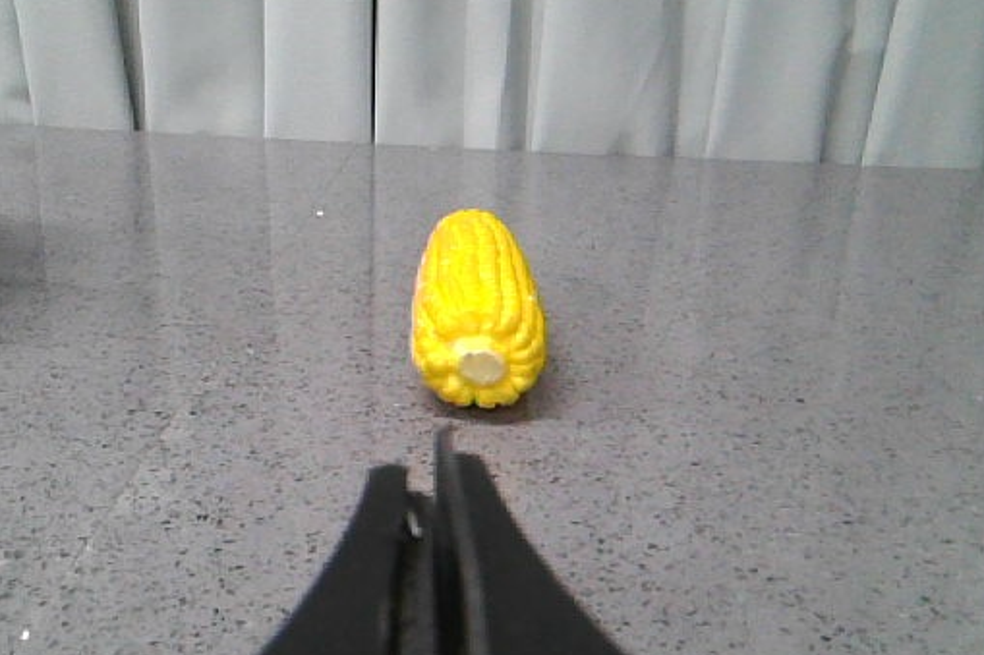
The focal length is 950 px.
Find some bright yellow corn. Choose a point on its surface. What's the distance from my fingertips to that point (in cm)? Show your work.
Where the fingertips would meet: at (436, 534), depth: about 11.7 cm
Bright yellow corn: at (480, 325), depth: about 34.2 cm
Forward = object depth - fingertip depth = 34.2 - 11.7 = 22.5 cm
Right of the fingertips: about 2.2 cm
Down from the fingertips: about -1.3 cm
Straight-line distance = sqrt(forward^2 + right^2 + down^2) = sqrt(22.5^2 + 2.2^2 + (-1.3)^2) = 22.6 cm
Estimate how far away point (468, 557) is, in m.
0.09
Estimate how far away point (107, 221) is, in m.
0.57
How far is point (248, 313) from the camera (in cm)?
44.2
